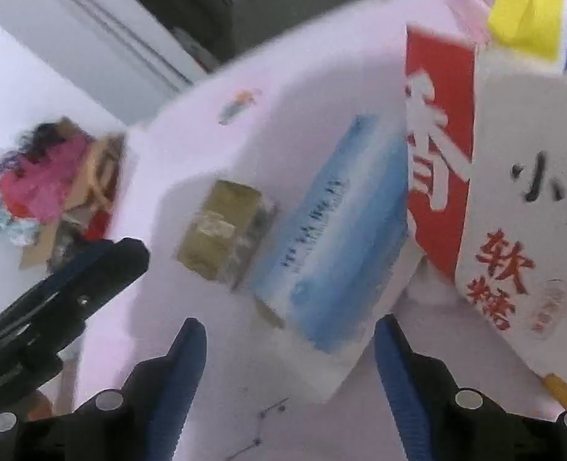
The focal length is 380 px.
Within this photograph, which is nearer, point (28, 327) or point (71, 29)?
point (28, 327)

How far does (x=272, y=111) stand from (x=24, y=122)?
126.0 cm

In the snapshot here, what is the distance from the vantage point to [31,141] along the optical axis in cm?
107.9

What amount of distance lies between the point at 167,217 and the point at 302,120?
0.574 feet

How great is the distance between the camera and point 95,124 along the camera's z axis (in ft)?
3.91

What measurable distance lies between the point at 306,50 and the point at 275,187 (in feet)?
0.58

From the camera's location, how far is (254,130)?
0.37 m

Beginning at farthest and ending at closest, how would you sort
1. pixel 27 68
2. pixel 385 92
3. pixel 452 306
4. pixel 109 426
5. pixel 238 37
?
1. pixel 238 37
2. pixel 27 68
3. pixel 385 92
4. pixel 452 306
5. pixel 109 426

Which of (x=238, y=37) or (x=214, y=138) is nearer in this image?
(x=214, y=138)

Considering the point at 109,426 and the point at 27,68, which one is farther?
the point at 27,68

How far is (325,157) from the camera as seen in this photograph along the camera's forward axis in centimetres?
28.6

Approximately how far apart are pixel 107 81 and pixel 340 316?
1.27 meters

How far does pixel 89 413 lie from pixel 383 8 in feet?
1.31

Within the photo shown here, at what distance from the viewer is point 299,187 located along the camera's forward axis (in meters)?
0.29

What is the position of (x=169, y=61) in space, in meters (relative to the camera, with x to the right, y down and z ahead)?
(-0.418, -0.616, 1.247)

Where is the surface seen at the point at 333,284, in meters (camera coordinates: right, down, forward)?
(0.025, 0.027, 0.187)

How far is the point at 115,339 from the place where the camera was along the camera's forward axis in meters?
0.35

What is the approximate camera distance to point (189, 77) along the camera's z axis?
1.32m

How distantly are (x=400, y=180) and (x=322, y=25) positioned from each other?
28.5 centimetres

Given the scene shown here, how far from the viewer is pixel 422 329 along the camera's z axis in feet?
0.61

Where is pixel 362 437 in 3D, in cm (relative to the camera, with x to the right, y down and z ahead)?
(4.2, 11.0, 17.7)

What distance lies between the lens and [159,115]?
0.55 meters

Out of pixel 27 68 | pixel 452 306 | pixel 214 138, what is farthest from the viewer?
pixel 27 68
